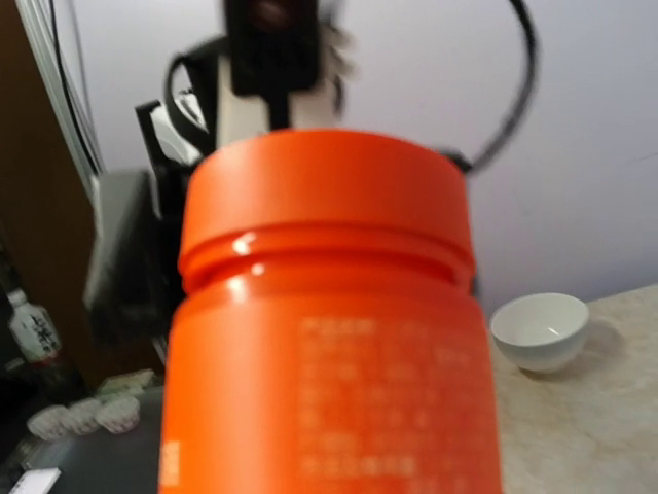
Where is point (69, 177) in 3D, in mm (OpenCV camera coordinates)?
(-718, -197, 1386)

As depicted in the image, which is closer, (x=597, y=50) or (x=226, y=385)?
(x=226, y=385)

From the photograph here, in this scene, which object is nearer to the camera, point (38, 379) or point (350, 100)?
point (350, 100)

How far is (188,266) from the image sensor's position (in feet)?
0.261

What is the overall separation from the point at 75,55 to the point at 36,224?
0.912 metres

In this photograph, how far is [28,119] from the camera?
135.0cm

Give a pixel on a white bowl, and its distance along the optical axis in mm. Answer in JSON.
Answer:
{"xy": [541, 329], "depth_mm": 633}

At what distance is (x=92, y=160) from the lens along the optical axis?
714 millimetres

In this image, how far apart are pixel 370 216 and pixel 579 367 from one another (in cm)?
61.9

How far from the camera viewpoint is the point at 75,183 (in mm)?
1388

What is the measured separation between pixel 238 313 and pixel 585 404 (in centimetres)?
57.4

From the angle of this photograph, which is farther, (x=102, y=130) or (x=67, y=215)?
(x=67, y=215)

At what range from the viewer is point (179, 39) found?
0.672m

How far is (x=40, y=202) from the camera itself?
4.624 ft

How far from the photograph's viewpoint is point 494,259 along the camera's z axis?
0.750 meters

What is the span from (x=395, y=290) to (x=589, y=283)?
0.791 m

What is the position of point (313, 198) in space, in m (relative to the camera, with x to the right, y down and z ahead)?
(-0.001, -0.006, 0.067)

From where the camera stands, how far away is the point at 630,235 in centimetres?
71.7
